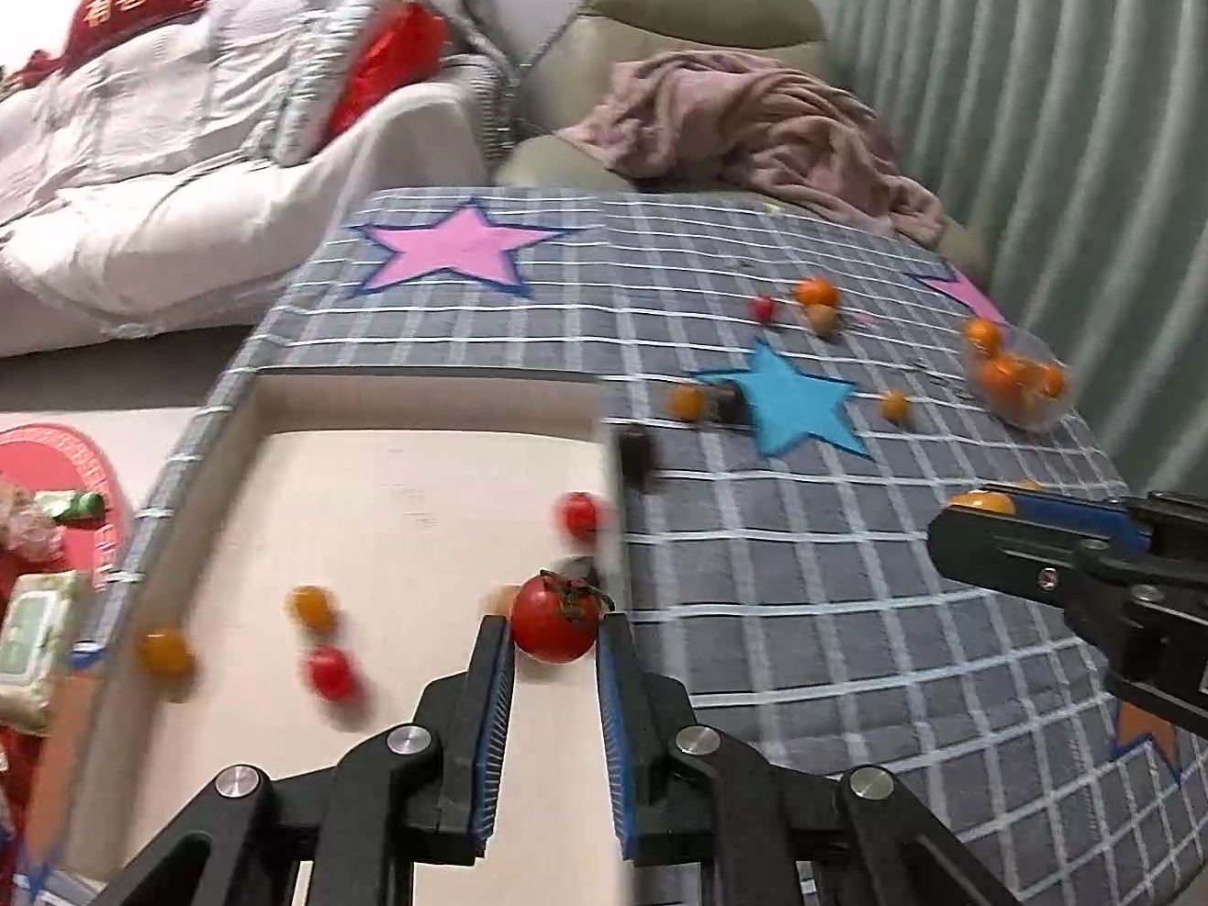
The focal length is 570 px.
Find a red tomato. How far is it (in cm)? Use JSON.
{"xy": [557, 614], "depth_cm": 11.4}
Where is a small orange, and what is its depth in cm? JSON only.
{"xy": [986, 332], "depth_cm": 36.1}
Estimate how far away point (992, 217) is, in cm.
80.1
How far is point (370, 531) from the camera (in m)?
0.263
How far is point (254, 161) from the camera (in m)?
0.991
